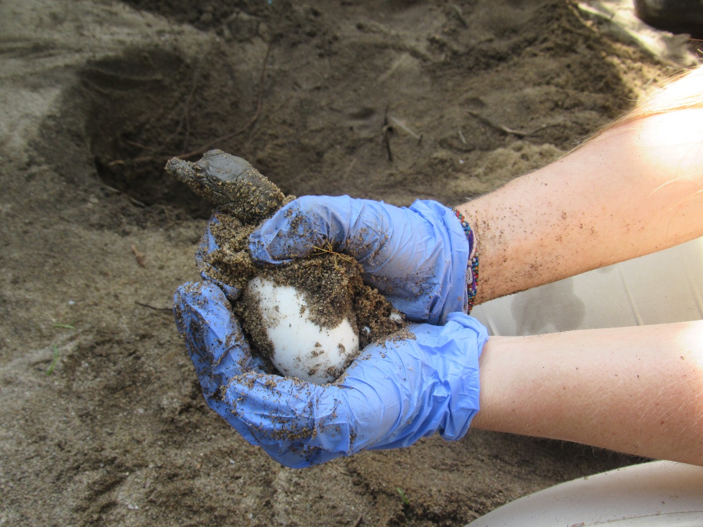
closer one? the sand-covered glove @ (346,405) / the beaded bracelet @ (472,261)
sand-covered glove

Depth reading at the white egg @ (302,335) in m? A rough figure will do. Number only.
0.31

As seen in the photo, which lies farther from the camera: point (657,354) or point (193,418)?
point (193,418)

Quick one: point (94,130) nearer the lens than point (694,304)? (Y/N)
N.

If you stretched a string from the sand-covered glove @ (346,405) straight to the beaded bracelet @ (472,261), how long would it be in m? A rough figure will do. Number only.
0.12

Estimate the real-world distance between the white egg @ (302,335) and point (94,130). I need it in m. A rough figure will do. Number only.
0.30

